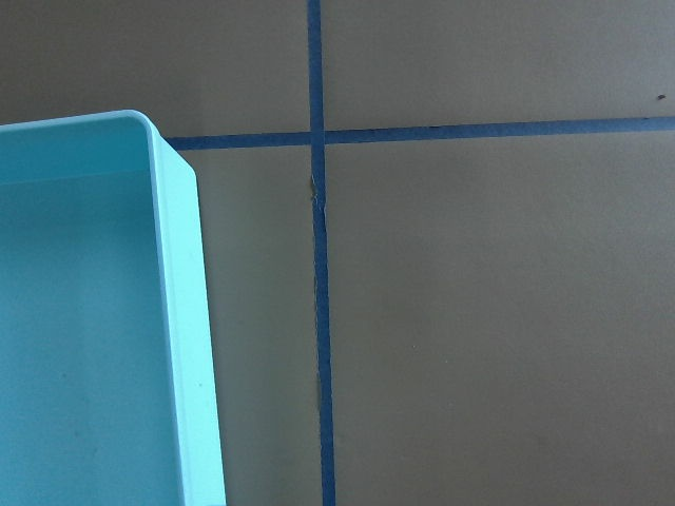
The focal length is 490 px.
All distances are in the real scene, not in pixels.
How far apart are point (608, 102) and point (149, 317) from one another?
38.1 cm

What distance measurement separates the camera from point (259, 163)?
0.37 m

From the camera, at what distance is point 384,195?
14.56 inches

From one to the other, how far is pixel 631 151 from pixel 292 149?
0.835 feet

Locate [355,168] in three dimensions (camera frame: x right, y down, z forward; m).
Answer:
(0.013, -0.063, 0.371)

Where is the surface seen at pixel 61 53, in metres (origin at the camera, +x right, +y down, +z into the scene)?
(-0.217, -0.155, 0.380)

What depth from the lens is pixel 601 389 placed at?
0.36 meters

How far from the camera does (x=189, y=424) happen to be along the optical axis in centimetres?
29.0

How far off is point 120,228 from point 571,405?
1.192 ft

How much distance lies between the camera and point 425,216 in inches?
14.51

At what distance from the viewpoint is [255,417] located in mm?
370

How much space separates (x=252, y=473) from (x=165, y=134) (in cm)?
26.8

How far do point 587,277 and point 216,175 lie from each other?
0.29 metres

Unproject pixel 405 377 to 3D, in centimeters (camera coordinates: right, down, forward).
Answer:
(5.0, 9.5, 36.7)

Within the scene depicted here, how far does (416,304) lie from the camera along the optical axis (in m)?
0.37

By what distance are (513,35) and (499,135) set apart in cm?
7.7

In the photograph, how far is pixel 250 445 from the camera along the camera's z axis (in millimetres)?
369

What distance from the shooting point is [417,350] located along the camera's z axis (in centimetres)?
36.7
